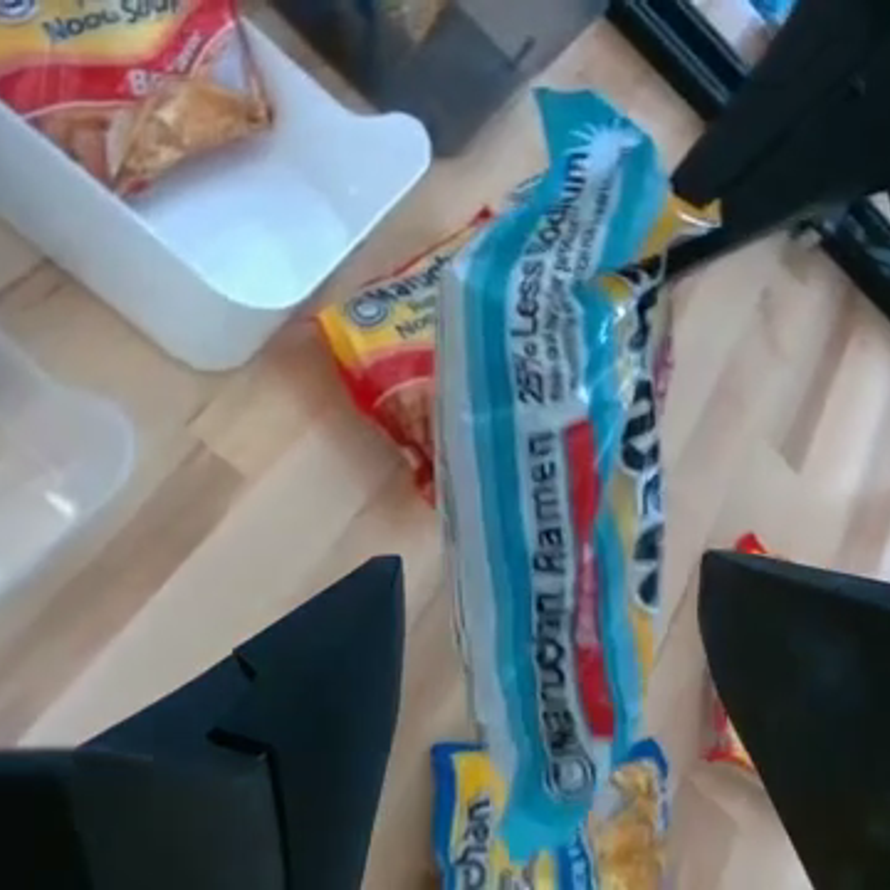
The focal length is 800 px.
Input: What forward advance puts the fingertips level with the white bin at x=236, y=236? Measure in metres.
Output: 0.303 m
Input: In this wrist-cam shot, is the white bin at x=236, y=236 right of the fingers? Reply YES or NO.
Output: NO
